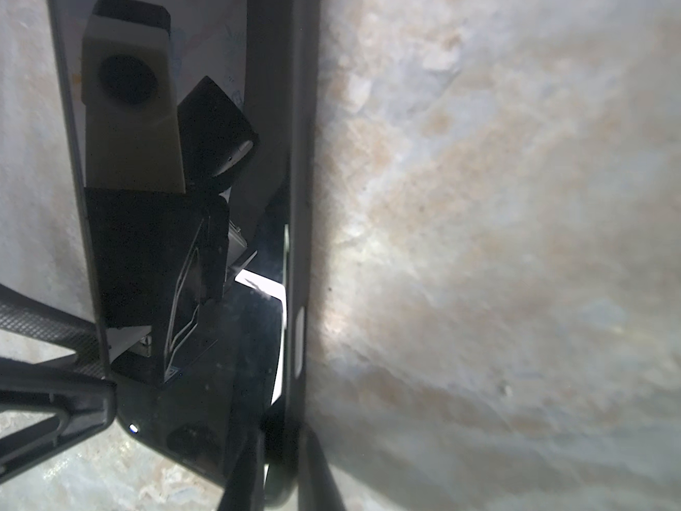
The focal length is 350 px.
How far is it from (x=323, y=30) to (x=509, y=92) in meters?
0.04

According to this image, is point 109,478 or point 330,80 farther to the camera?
point 109,478

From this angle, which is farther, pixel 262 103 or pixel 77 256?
pixel 77 256

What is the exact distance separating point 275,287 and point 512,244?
0.170ft

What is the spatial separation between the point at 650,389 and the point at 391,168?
59 mm

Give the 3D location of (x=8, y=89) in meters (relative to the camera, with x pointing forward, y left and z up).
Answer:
(0.107, 0.121, 0.057)

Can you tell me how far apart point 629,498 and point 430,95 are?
3.23 inches

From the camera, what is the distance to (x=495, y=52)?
0.217 ft

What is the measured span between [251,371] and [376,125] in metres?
0.07

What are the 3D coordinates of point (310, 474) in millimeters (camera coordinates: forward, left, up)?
(75, 7, -44)

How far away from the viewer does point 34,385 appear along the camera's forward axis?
0.263ft

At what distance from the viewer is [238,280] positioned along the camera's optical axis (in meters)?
0.09

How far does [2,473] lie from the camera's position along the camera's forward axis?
84 mm

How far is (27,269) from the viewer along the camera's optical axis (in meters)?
0.13

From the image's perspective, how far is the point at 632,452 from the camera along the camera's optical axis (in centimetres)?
7.6

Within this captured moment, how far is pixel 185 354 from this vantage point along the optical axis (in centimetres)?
10.1

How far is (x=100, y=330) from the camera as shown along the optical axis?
10.7cm

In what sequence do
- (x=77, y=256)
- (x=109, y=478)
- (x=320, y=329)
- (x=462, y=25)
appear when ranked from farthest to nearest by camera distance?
1. (x=109, y=478)
2. (x=77, y=256)
3. (x=320, y=329)
4. (x=462, y=25)

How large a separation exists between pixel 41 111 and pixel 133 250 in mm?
63

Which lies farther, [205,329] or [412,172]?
[205,329]

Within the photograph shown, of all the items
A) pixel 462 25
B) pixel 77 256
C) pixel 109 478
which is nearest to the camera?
pixel 462 25

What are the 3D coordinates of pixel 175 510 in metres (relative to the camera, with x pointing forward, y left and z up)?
(0.131, 0.066, -0.096)

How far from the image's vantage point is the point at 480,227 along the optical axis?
74 millimetres
